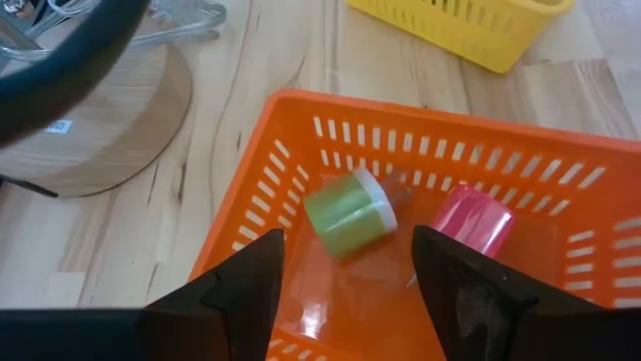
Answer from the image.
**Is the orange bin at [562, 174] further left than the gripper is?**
nope

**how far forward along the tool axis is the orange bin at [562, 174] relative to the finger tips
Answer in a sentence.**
Counting only the direction the gripper points, the orange bin at [562, 174] is ahead of the jaw tips by 24 millimetres.

